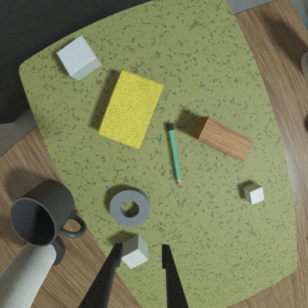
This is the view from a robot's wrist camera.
Q1. What's the spacing between the jaw tips and the cube at (x=253, y=193)?
A1. About 0.276m.

Q2. Along the approach direction, how far is the roll of tape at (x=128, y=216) past the fingertips?
A2. About 0.203m.

Q3. Operator question: is the roll of tape to the gripper's left in this view? Return a boolean.
A3. True

Q4. Where is the sponge at (x=130, y=109) vertically relative to where my hand is pointing, in the wrist camera image?
A4. 0.091m up.

Q5. What is the lateral distance, with direction, from the gripper tips to the block at (x=222, y=138)?
A5. 0.104m right.

Q6. After going 0.13m forward, am I still short of the pencil? Return a boolean.
A6. True

Q7. gripper to the pencil: go left or go right?
A7. Right.

